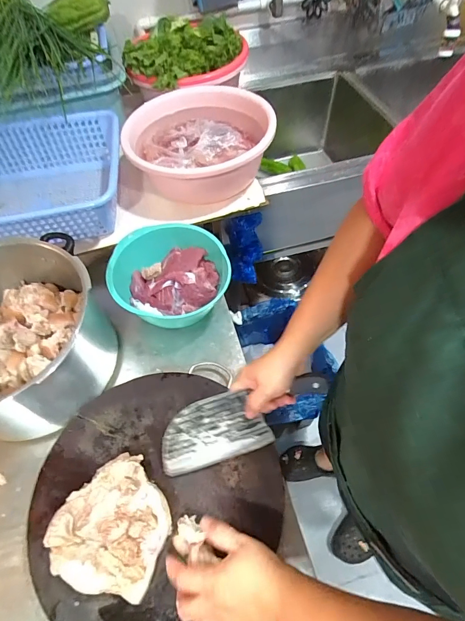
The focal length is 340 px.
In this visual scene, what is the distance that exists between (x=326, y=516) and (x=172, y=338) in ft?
2.83

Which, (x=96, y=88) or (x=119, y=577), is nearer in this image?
(x=119, y=577)

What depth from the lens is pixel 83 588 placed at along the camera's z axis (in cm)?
39.5

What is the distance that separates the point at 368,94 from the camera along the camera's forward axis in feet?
3.79

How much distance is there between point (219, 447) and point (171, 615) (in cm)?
19.2

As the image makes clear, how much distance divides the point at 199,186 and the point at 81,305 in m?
0.33

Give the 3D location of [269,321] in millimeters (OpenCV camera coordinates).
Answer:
(114, 34, 1057)

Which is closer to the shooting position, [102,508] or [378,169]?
[378,169]

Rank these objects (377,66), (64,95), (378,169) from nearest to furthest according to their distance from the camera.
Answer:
(378,169) < (64,95) < (377,66)

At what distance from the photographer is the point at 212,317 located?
66.7 centimetres

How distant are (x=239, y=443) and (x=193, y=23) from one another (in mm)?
1022

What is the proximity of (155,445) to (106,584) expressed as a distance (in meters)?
0.17

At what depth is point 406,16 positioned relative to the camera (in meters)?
1.01

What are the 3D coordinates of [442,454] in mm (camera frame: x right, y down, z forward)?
(120, 82, 196)

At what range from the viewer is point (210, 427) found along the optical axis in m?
0.47

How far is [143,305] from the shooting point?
63.5cm

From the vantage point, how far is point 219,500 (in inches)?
18.31

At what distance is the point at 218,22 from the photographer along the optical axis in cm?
89.1

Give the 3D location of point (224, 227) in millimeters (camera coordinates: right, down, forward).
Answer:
(-21, -214, 880)

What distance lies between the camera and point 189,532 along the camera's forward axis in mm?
424

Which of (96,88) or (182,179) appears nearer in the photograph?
(182,179)

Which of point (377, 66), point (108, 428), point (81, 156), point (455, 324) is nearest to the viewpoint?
point (455, 324)

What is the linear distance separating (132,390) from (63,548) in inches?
8.42
